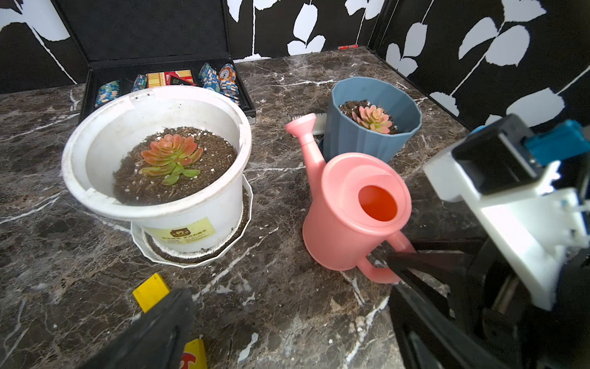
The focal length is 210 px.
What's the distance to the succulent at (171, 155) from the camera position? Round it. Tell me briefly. I'd say 9 inches.
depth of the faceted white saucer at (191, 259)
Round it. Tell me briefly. Depth: 11 inches.
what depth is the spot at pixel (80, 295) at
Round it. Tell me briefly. 9 inches from the camera.
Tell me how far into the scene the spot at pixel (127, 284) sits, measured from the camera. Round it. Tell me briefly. Maybe 10 inches.
